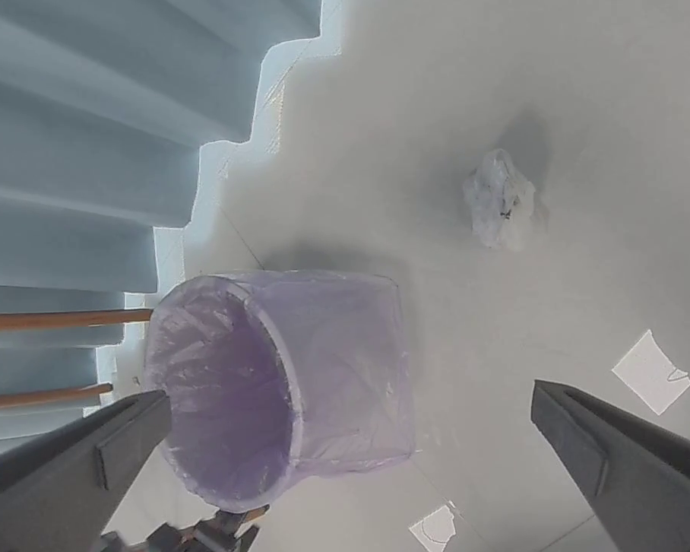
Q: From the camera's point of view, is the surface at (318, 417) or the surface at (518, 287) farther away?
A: surface at (518, 287)
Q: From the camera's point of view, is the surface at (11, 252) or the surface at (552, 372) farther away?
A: surface at (11, 252)
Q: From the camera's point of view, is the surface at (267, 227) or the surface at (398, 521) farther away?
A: surface at (267, 227)
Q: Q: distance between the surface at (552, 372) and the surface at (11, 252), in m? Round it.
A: 0.83
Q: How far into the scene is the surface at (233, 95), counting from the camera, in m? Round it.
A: 0.63
